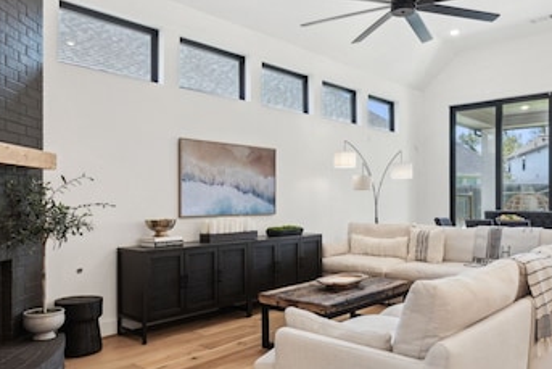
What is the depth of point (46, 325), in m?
3.37
